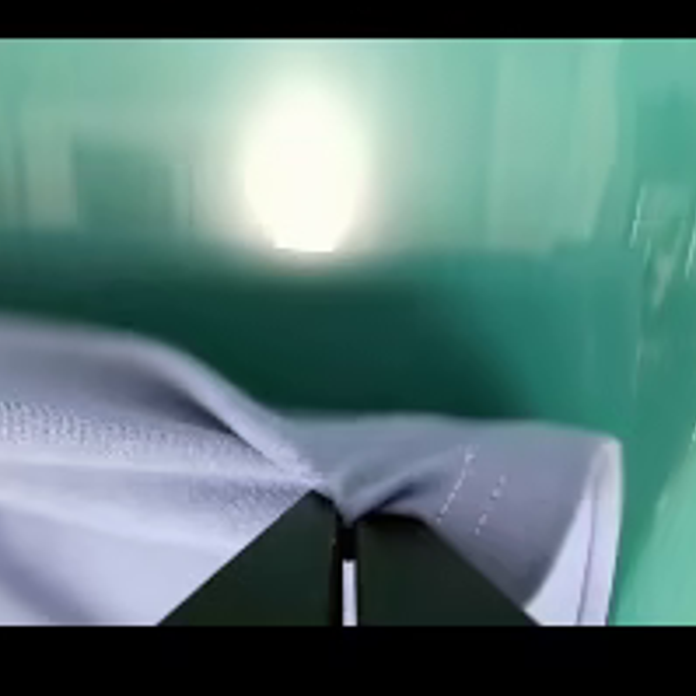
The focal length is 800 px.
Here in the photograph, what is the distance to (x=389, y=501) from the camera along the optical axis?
15.1 centimetres

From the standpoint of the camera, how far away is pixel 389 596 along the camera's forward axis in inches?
4.48

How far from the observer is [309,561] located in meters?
0.122

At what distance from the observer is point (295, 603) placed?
10.9 cm

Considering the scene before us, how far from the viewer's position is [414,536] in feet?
0.436

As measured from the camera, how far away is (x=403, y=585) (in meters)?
0.116

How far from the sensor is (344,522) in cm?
14.3

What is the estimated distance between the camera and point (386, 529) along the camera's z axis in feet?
0.446
